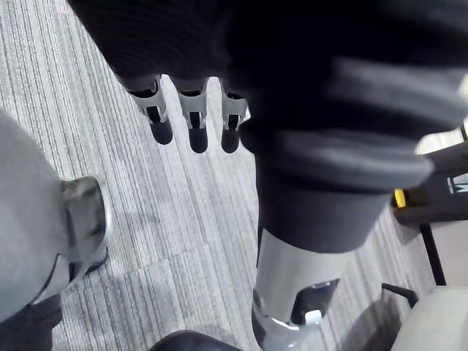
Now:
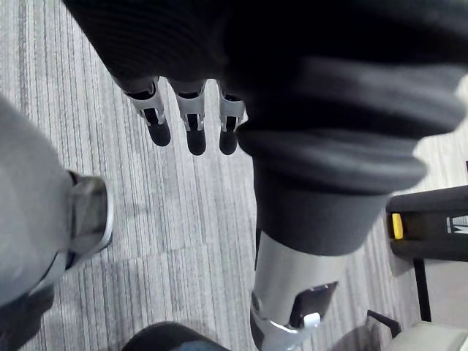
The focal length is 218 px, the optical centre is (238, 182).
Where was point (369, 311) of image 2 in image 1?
[383, 284]
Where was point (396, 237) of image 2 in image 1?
[399, 205]
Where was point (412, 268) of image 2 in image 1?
[419, 234]
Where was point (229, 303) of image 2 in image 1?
[242, 300]
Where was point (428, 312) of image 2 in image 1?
[441, 276]
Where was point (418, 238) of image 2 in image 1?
[421, 203]
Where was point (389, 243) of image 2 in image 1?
[392, 212]
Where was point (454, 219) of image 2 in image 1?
[455, 179]
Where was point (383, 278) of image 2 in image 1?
[392, 250]
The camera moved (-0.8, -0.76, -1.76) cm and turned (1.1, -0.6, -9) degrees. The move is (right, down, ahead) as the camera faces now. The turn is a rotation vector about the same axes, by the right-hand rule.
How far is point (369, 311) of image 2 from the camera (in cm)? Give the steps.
In image 1: (383, 284)
Lens distortion: small
Without the rotation = (383, 284) rotated by (-1.1, 0.6, 9) degrees = (369, 312)
Parallax in y = 312 − 311 = 1 px, too small to triangulate
Depth by eye ≈ 79.1 cm
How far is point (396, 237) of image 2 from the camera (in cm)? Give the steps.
In image 1: (399, 205)
Lens distortion: small
Without the rotation = (399, 205) rotated by (-1.1, 0.6, 9) degrees = (397, 235)
Parallax in y = 235 − 237 = -2 px, too small to triangulate
Depth by eye ≈ 99.2 cm
